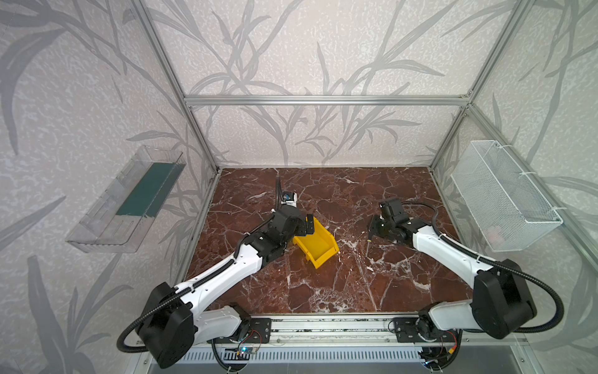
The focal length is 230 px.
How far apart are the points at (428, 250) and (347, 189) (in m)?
0.60
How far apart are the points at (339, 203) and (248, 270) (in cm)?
63.2
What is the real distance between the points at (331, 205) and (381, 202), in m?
0.40
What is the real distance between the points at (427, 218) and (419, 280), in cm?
29.7
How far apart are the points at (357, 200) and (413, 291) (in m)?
0.44
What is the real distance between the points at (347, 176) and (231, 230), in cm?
62.3
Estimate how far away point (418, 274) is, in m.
0.88
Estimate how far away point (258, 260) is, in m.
0.54
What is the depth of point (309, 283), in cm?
85.6
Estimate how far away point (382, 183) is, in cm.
117.5
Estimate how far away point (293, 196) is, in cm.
73.1
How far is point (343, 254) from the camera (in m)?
0.93
